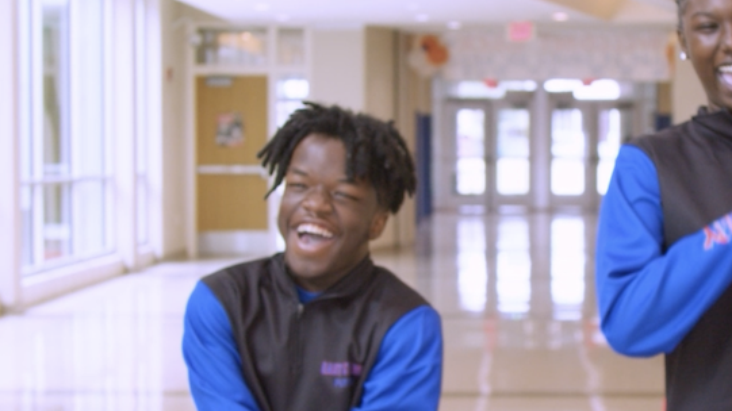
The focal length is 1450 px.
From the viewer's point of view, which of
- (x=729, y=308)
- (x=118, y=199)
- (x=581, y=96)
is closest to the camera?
(x=729, y=308)

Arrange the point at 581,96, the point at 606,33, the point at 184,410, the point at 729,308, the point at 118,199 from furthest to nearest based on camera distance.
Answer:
the point at 581,96, the point at 606,33, the point at 118,199, the point at 184,410, the point at 729,308

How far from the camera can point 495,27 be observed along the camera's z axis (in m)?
20.9

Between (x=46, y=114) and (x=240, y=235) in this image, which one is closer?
(x=46, y=114)

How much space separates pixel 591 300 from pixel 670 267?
10751 mm

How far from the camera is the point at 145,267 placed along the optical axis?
17.4 meters

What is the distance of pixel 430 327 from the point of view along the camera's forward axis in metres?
2.33

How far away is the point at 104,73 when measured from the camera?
16.7m

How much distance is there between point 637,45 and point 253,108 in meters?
5.58

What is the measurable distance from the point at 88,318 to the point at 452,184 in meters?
19.8

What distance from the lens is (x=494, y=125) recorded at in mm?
30793

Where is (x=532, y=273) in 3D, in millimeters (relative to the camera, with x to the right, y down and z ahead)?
(1783, 733, 15476)

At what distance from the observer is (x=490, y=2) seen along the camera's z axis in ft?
52.6

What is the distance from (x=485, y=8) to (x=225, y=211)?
4520 millimetres

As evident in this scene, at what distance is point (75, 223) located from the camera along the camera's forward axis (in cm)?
1554

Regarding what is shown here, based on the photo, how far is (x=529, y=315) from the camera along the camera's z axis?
38.3 feet

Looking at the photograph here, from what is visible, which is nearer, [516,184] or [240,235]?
[240,235]

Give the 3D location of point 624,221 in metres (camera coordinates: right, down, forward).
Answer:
(0.40, 0.02, 2.21)

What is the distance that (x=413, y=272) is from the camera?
15.9m

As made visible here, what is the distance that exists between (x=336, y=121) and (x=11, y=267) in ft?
34.6

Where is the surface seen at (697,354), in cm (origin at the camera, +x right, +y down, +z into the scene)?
(51, 23, 218)

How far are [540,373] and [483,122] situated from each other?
22318 mm

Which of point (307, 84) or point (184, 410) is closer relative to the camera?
point (184, 410)
